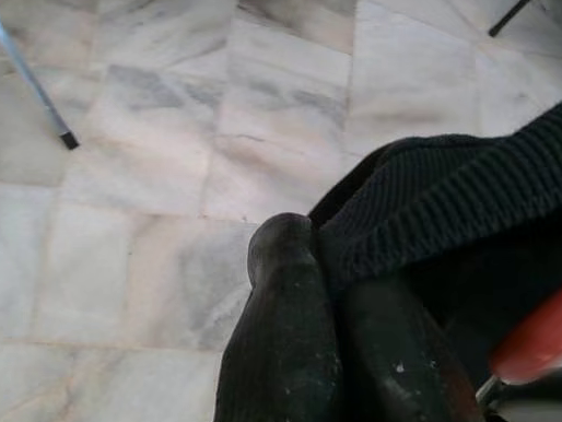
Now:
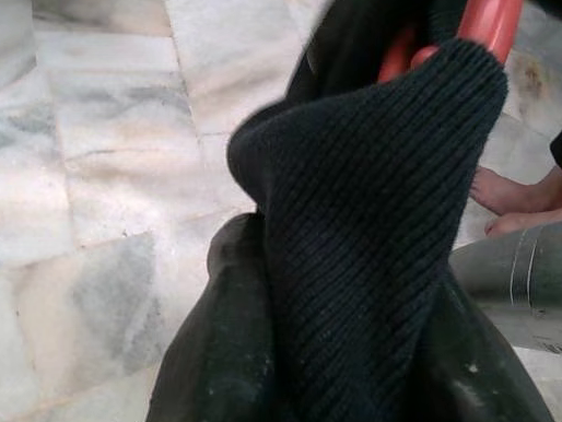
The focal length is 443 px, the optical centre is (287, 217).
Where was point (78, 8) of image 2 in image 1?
[277, 8]
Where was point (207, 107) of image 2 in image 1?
[361, 129]
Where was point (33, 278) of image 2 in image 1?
[153, 228]
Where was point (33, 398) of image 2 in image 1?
[114, 334]
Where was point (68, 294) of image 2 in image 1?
[176, 254]
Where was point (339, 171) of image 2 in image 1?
moved
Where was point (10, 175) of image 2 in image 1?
[169, 132]
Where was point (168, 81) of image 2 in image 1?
[334, 94]
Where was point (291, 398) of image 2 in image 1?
on the gripper
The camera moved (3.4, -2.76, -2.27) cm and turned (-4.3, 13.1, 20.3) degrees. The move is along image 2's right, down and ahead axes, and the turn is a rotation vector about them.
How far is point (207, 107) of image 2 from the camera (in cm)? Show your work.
In image 1: (361, 129)
Lens distortion: small
With the camera's turn undone = (361, 129) rotated by (4.3, -13.1, -20.3) degrees = (220, 92)
Disparity in y = 92 - 107 = -15 px
Pixels from centre = 92 - 217 = -125 px
Depth = (focal length · move down - pixels from centre · move ahead) / disparity = (443 · (-2.76) - (-125) · (-2.27)) / (-15) = (-1222.68 - 283.75) / (-15) = -1506.43 / (-15) = 100.4 cm
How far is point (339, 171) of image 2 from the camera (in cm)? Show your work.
In image 1: it moved, so can't triangulate
Depth by eye ≈ 6.0 cm
